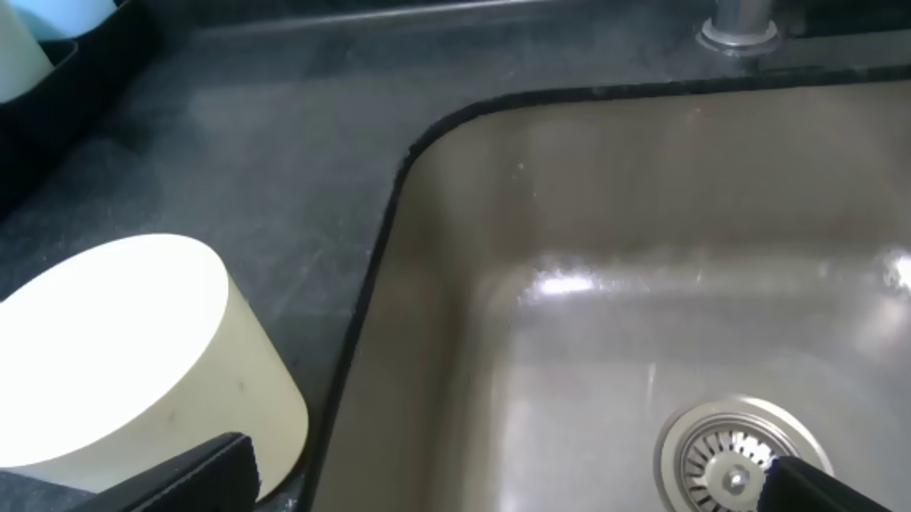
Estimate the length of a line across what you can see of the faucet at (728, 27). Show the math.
True size ≈ 4.9 cm
Edge pixels: (702, 27), (776, 27)
Size in pixels = 776 − 702 = 74 px
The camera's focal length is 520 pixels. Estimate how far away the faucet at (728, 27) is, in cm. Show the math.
Distance = focal length × true size / size in pixels = 520 × 4.9 / 74 = 34.4 cm
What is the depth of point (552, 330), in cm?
45.2
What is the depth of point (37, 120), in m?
0.35
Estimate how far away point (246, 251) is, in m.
0.28
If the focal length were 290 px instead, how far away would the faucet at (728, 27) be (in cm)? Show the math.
Distance = focal length × true size / size in pixels = 290 × 4.9 / 74 = 19.2 cm
